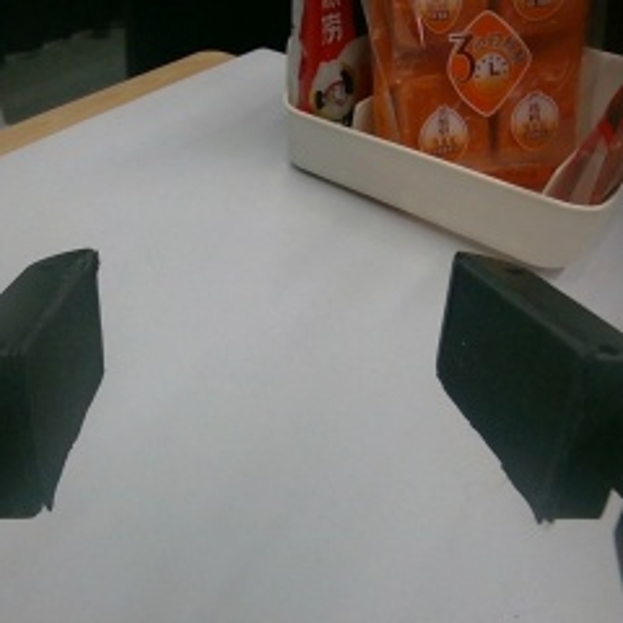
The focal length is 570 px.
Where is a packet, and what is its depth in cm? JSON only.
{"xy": [478, 58], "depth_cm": 35.0}
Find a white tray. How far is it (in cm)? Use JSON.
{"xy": [536, 227], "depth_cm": 32.7}
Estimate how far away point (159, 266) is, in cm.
34.5
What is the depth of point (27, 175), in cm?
41.6
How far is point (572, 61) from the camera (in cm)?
36.2
